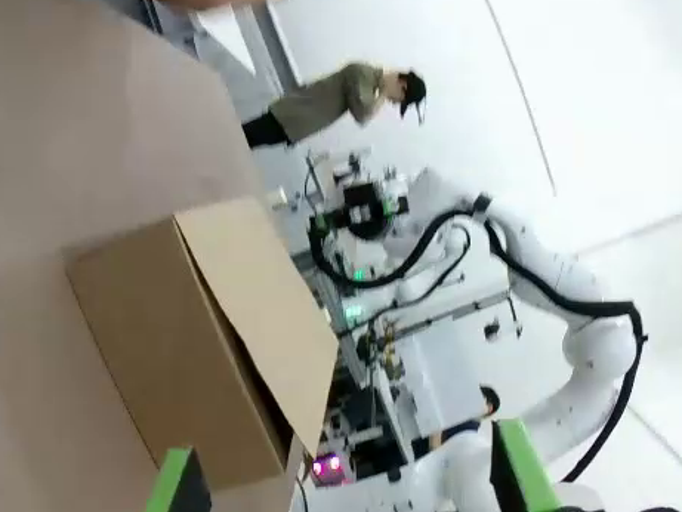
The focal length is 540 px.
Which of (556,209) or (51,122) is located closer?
(51,122)

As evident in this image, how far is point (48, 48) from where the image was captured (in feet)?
1.180

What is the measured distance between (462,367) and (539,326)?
5.930ft

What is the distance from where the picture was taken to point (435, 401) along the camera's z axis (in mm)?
2550

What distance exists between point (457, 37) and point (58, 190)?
13.301 feet

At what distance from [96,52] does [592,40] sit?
14.023 feet

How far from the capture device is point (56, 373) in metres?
0.266

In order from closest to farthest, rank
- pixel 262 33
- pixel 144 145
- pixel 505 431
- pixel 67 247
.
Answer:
pixel 505 431 → pixel 67 247 → pixel 144 145 → pixel 262 33

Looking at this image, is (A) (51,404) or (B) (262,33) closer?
(A) (51,404)

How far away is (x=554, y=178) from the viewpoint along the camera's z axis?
156.38 inches

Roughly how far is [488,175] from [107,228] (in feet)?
12.862

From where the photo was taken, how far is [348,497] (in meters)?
0.905

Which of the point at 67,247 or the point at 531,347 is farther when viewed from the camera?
the point at 531,347

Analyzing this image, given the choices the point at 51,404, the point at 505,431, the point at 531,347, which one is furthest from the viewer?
the point at 531,347

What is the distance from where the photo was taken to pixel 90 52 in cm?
44.0

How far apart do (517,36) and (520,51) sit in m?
0.122

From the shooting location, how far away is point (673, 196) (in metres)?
3.886

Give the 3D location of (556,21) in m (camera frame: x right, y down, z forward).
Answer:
(1.702, -1.883, 3.756)

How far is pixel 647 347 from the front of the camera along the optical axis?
4096 mm

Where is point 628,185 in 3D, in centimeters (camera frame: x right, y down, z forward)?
(232.5, -60.1, 391.6)

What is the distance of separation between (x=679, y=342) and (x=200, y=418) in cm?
488.8

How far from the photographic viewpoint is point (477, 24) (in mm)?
3835

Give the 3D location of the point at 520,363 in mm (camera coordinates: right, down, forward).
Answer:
(1470, 864, 4169)
